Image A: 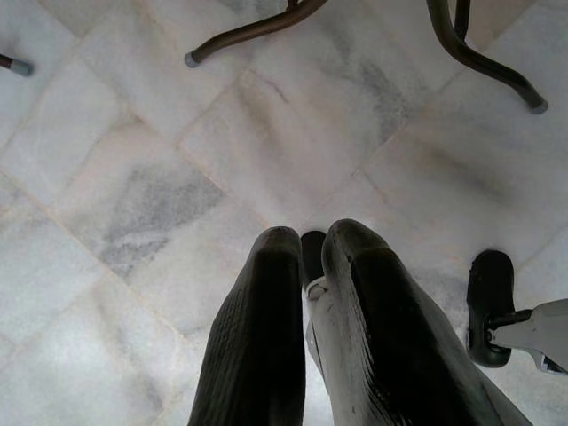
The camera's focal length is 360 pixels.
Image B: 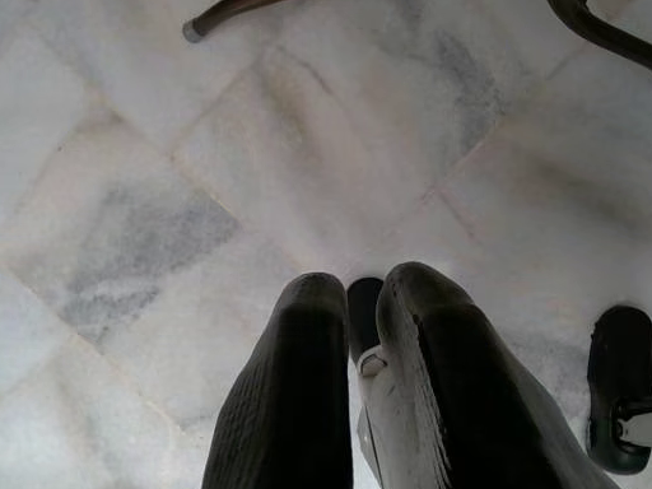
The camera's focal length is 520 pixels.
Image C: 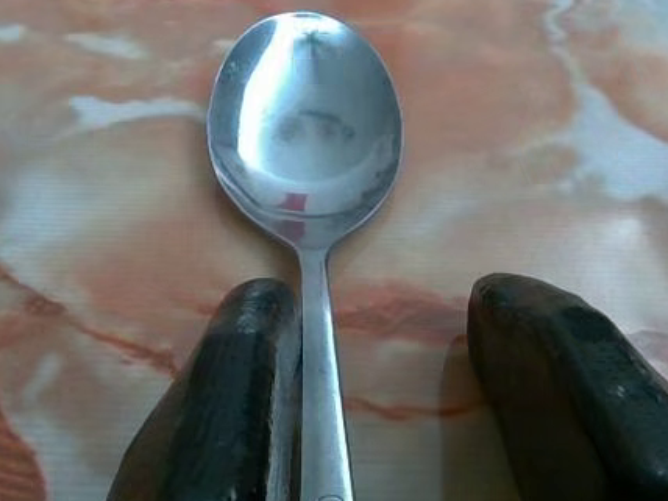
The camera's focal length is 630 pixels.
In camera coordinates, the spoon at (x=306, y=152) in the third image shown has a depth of 5.5 in.
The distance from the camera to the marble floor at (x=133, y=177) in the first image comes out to 26.8 in.
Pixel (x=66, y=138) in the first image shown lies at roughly 27.3 in from the camera.
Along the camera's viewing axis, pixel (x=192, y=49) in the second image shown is 27.0 in out.
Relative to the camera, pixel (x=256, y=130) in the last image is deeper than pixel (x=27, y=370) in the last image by 1.6 in.
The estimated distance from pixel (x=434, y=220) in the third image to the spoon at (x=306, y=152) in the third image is 1.3 in.
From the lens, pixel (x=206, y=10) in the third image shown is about 6.8 in away.
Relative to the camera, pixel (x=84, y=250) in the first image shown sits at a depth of 26.8 in.
